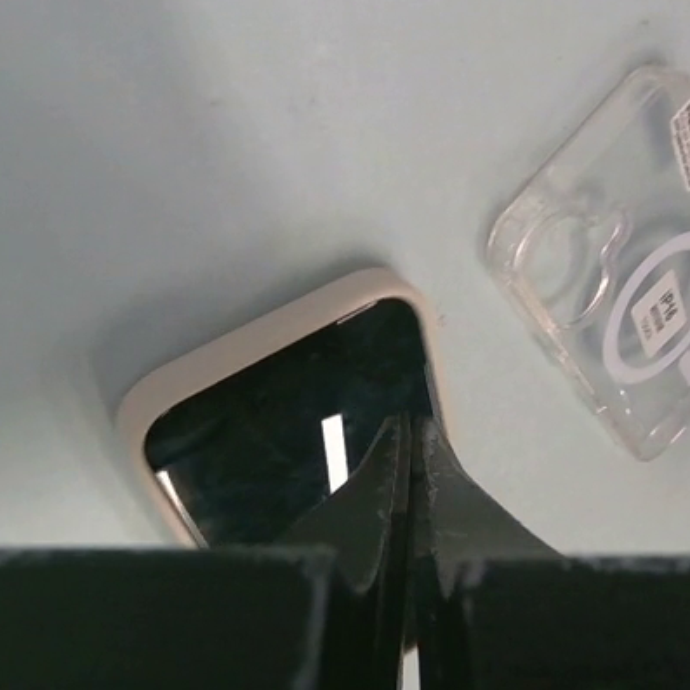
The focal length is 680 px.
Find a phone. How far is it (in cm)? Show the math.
Pixel: (256, 424)
Edge pixels: (150, 487), (431, 346)
Size in pixels = √((431 − 150)² + (487 − 346)²) = 314 px
True size ≈ 7.2 cm
Depth = focal length × true size ÷ size in pixels = 680 × 7.2 ÷ 314 = 15.6 cm
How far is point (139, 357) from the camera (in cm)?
13.9
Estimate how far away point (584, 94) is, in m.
0.172
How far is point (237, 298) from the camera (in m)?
0.145
